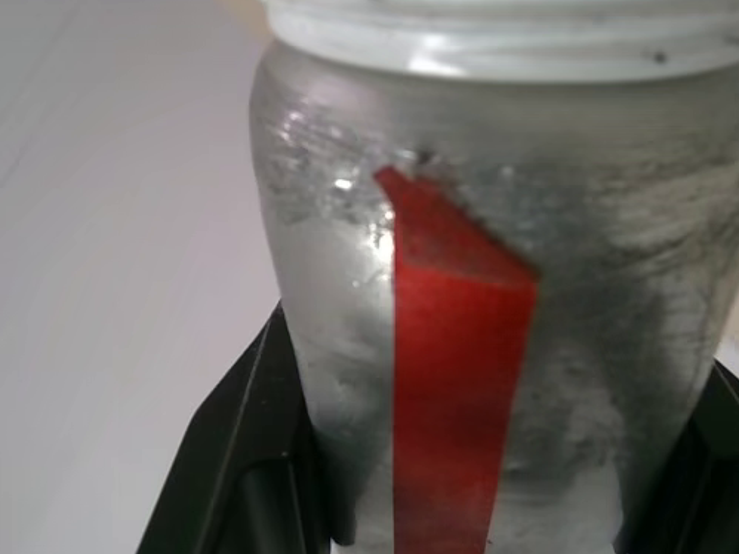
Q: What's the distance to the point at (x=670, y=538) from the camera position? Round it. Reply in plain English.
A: 7 centimeters from the camera.
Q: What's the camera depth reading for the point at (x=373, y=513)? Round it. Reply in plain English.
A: About 7 centimeters from the camera.
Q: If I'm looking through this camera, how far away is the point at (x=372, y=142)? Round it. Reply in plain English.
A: Depth: 5 centimeters.
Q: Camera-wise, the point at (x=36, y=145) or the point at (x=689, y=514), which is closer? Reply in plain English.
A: The point at (x=689, y=514).
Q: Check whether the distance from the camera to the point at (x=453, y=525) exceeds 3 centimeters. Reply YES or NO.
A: YES
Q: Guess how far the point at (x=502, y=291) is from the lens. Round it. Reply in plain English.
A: Roughly 5 centimeters from the viewpoint.
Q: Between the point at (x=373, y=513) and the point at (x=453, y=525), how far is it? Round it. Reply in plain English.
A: Best guess: 1 centimeter.
